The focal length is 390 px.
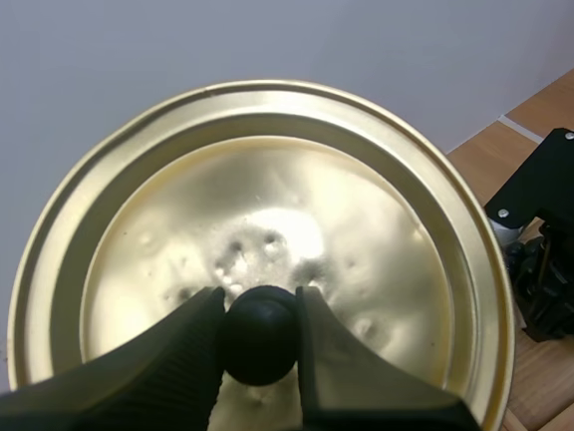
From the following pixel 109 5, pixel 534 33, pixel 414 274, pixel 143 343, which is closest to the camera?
pixel 143 343

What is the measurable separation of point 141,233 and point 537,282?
34.7 cm

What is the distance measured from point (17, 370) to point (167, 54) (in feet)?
0.74

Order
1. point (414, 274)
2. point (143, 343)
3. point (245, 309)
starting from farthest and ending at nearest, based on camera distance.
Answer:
point (414, 274) > point (245, 309) > point (143, 343)

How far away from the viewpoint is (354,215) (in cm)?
14.8

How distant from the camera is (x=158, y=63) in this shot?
11.08 inches

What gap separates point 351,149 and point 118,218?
9.3 centimetres

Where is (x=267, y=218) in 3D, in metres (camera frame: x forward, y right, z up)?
(0.150, -0.007, -0.001)

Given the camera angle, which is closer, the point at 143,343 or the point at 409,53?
the point at 143,343

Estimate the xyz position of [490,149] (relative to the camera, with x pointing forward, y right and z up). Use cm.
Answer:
(52.9, 28.6, 9.3)

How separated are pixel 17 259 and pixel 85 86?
0.17 m

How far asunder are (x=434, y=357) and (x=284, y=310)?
6.2 centimetres

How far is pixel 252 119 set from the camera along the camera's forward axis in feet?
0.48

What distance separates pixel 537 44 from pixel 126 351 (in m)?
0.60

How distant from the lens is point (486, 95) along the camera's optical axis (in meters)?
0.50

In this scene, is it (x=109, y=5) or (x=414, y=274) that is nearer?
(x=414, y=274)

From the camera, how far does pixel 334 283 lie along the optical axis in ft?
0.48

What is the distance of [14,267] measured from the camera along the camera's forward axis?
0.34 metres

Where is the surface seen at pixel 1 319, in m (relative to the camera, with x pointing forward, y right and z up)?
(0.364, -0.261, -0.095)

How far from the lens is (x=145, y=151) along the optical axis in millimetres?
145

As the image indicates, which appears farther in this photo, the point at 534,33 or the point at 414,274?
the point at 534,33

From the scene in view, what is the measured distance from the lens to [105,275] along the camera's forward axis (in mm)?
149

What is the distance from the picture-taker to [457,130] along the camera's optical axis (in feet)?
1.72
